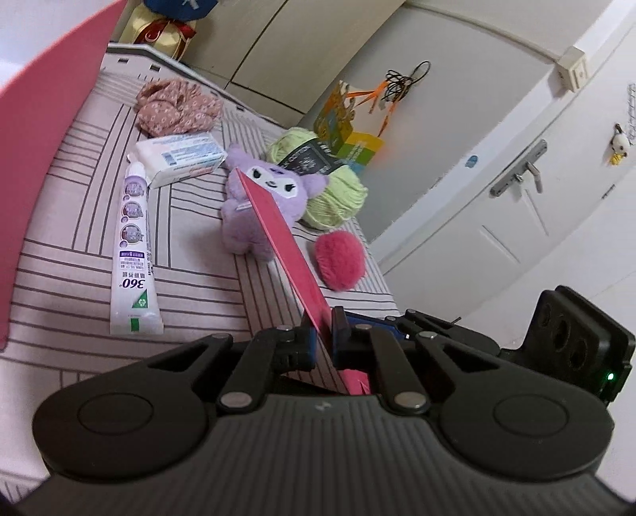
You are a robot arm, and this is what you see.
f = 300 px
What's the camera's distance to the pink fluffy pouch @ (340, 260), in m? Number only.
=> 0.277
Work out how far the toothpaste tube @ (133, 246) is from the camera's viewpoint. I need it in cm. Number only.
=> 16.2
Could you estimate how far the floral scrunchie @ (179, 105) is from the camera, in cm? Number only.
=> 25.8
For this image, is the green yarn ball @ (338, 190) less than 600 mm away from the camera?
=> yes
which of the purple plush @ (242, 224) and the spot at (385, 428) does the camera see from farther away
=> purple plush @ (242, 224)
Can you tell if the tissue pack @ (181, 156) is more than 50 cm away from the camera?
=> no
